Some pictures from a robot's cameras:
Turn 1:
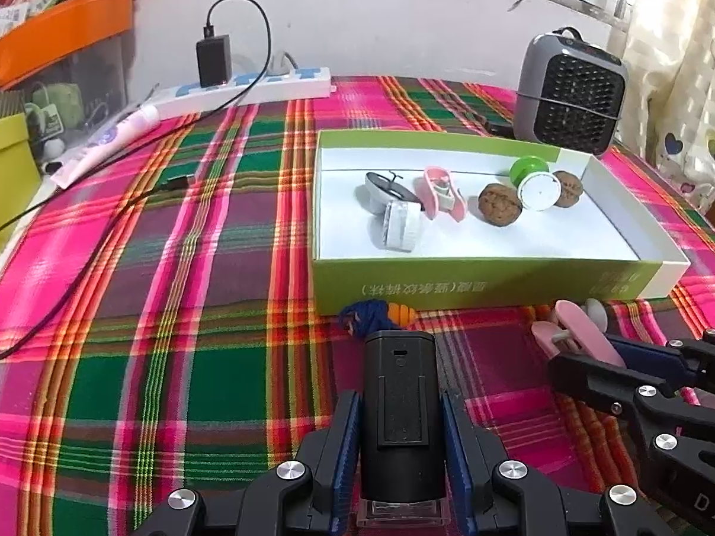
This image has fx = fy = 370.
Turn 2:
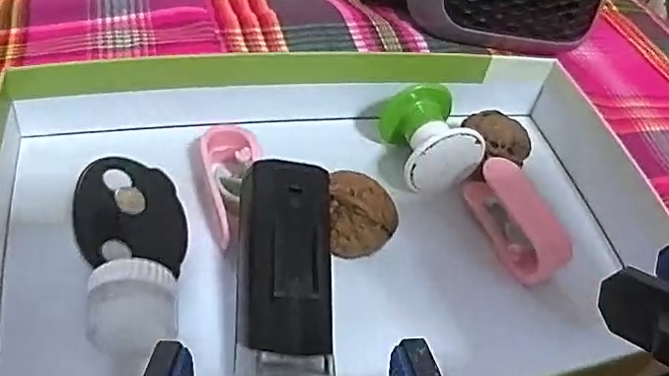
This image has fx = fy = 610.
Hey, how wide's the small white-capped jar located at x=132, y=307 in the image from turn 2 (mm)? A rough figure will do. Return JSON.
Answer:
{"value_mm": 26}
